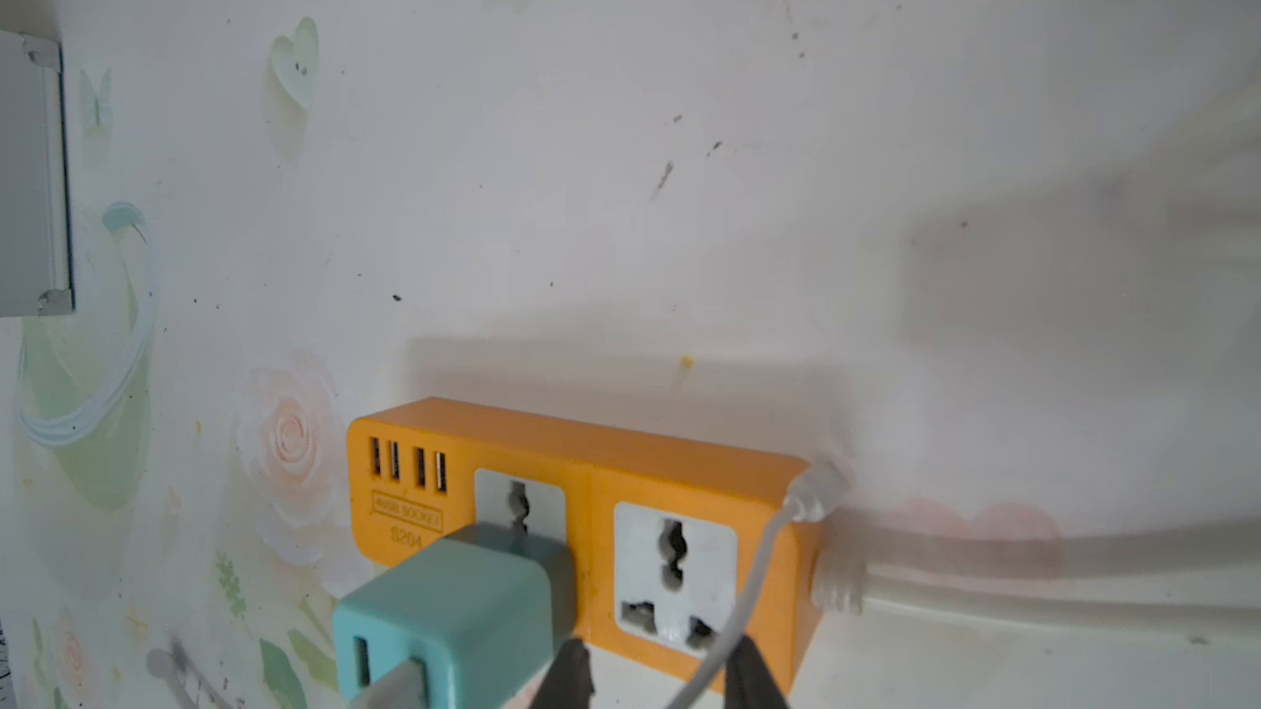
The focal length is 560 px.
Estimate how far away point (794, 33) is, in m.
0.145
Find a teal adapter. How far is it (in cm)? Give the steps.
Pixel: (471, 610)
Opposite edges: (400, 564), (519, 689)
Apparent size = √((519 - 400)² + (689 - 564)²) = 173 px
Real size ≈ 4.3 cm
Distance = focal length × real size / apparent size = 560 × 4.3 / 173 = 13.9 cm
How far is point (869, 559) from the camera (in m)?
0.149
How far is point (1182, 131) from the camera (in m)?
0.112
